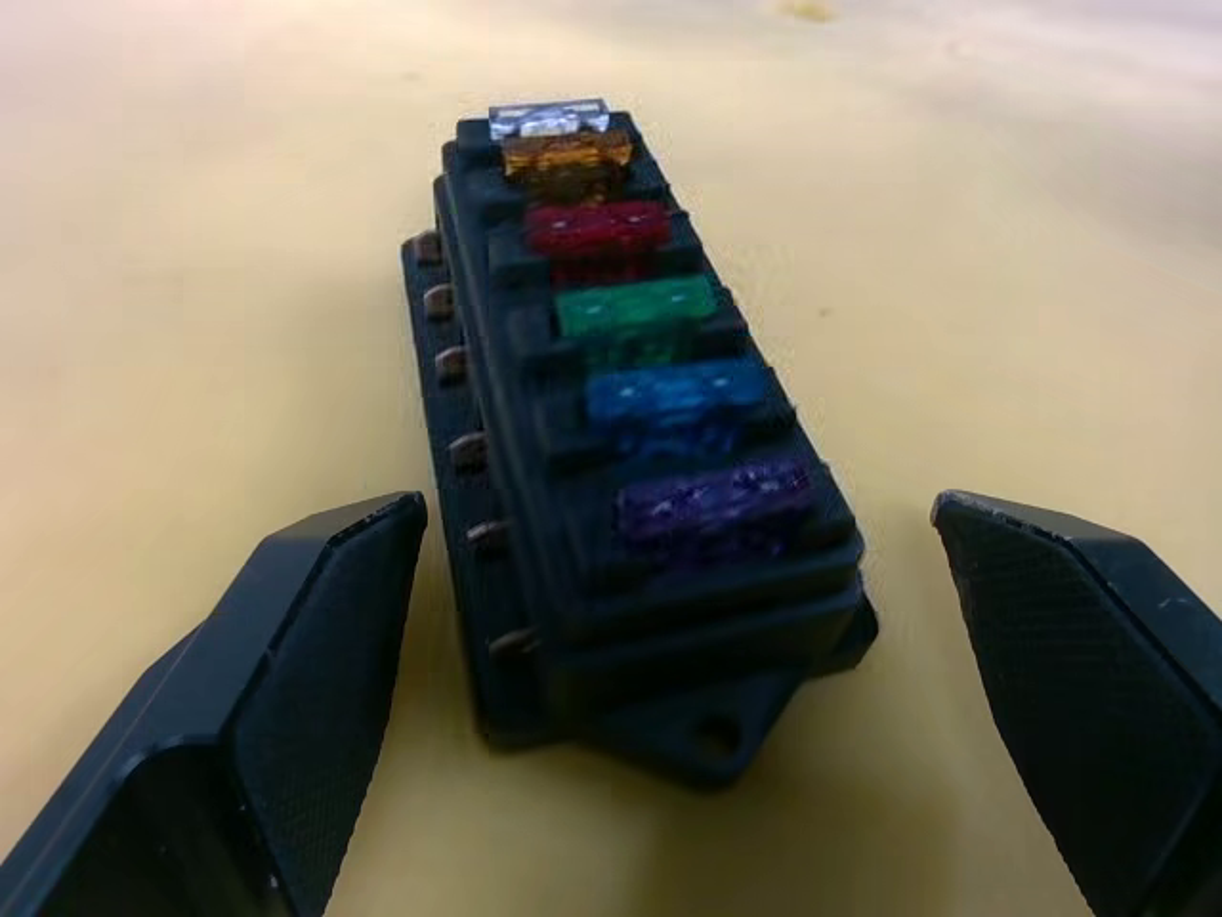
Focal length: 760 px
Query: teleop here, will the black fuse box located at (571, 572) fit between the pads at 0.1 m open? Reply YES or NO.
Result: YES
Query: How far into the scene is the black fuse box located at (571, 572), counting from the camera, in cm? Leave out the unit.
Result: 7.9
